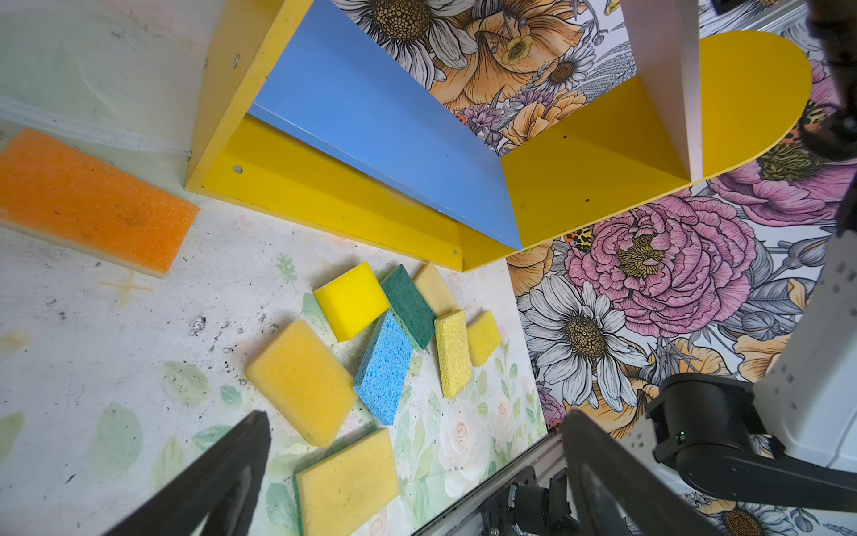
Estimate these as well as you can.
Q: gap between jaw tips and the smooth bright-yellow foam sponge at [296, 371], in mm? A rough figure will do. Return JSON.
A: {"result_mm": 255}
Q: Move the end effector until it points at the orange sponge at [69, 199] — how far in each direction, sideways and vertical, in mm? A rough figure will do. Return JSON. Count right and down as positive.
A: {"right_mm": -260, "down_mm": -22}
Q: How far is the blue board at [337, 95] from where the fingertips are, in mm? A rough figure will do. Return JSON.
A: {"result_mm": 305}
